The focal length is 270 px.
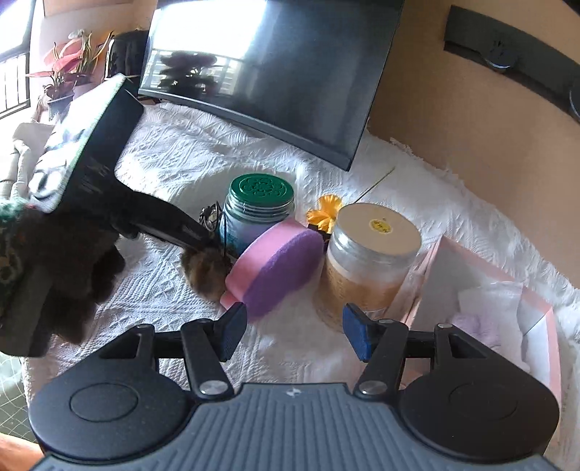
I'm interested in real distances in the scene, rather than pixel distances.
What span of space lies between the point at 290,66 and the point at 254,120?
0.11 m

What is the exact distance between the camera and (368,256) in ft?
0.65

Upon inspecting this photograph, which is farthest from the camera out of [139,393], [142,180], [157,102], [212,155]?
[157,102]

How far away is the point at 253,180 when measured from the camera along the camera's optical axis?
11.10 inches

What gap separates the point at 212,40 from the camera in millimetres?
421

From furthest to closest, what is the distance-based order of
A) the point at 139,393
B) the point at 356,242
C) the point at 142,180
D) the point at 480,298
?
1. the point at 142,180
2. the point at 480,298
3. the point at 356,242
4. the point at 139,393

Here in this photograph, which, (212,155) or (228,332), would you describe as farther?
(212,155)

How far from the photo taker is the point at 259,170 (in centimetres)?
40.1

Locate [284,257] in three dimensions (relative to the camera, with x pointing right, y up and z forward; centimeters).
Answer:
(-0.8, -1.1, 22.7)

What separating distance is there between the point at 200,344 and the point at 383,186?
0.37 m

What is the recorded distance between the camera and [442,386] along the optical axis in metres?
0.05

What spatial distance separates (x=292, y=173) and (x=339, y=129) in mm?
130

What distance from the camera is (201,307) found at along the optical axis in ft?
0.79

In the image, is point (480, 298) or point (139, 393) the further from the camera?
point (480, 298)

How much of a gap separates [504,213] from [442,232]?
0.14 m

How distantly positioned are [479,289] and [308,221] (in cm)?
24.6

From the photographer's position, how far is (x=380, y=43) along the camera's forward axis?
0.819 ft

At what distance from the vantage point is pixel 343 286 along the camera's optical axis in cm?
22.0

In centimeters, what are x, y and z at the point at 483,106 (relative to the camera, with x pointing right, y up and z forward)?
(28.6, 21.0, 29.5)

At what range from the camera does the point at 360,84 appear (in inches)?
11.32

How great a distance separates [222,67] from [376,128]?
0.32 metres

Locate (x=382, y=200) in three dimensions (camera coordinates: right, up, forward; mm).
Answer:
(132, 66, 386)
